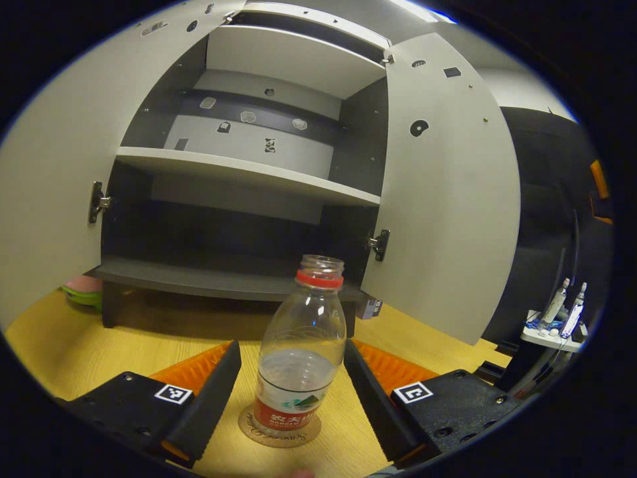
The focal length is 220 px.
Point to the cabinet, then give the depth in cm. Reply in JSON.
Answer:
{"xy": [242, 166], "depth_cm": 27.2}

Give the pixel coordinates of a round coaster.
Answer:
[269,433]

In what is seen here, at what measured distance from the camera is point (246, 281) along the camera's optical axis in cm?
35.2

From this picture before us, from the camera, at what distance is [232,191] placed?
0.489m

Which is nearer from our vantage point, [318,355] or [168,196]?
[318,355]

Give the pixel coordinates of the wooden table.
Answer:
(70, 344)

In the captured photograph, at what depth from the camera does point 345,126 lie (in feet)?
1.822

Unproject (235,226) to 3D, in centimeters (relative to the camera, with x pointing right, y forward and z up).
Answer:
(-21.3, 51.4, 3.7)

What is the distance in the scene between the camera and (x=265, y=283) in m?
0.368

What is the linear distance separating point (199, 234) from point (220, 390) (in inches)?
18.92

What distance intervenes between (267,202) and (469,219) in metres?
0.460

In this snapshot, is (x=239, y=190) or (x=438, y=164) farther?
(x=239, y=190)

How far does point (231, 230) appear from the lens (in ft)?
1.681

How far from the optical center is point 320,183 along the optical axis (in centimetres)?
33.7

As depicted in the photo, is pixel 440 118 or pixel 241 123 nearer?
pixel 440 118

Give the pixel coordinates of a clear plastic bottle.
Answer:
(298, 355)

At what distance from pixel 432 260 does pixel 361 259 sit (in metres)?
0.165

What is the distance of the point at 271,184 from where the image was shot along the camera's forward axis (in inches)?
15.64

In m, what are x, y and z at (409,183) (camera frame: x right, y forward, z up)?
(0.161, 0.339, 0.110)

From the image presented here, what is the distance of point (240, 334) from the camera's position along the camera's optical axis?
0.382 metres

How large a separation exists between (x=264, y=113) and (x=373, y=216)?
0.447 m
